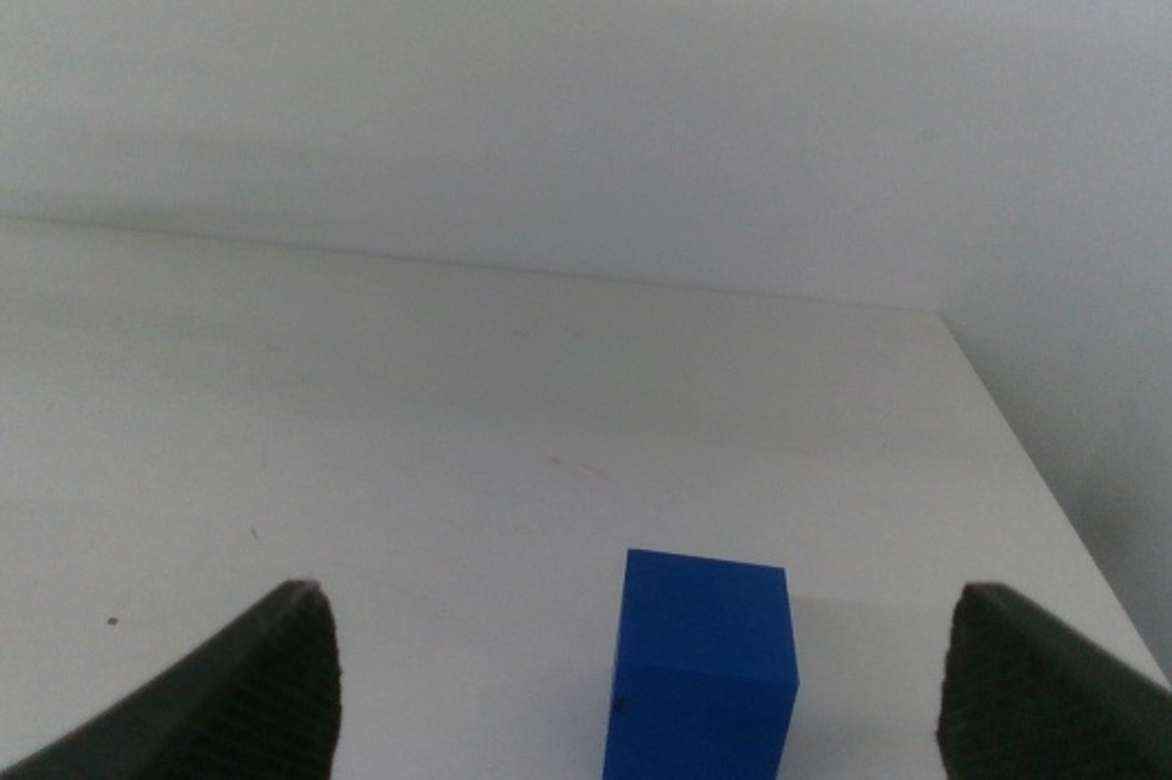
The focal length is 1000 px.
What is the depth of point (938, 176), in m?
0.61
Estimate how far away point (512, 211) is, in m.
0.64
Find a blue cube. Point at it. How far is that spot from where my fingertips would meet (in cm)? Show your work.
Where the fingertips would meet: at (640, 656), depth: about 11.9 cm
Blue cube: at (705, 661), depth: about 26.5 cm
Forward = object depth - fingertip depth = 26.5 - 11.9 = 14.6 cm
Right of the fingertips: about 2.6 cm
Down from the fingertips: about 4.1 cm
Total distance = sqrt(forward^2 + right^2 + down^2) = sqrt(14.6^2 + 2.6^2 + 4.1^2) = 15.4 cm
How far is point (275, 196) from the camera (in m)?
0.64
